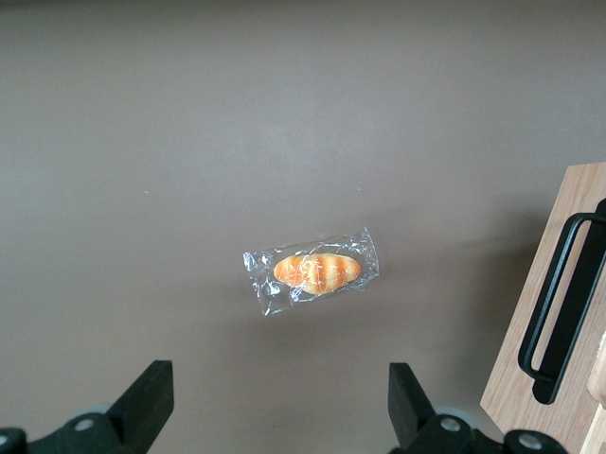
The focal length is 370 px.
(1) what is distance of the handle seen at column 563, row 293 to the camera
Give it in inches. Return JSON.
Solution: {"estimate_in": 13.6}
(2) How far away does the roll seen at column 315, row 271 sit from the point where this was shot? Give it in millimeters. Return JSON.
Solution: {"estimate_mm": 547}
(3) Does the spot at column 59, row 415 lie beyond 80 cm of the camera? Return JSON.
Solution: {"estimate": false}
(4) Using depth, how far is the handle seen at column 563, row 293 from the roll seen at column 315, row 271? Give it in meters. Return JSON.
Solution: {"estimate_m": 0.306}
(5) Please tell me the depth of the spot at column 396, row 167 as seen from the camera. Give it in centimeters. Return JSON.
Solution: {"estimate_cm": 57.2}
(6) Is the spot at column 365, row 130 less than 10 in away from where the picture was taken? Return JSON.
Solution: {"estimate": false}
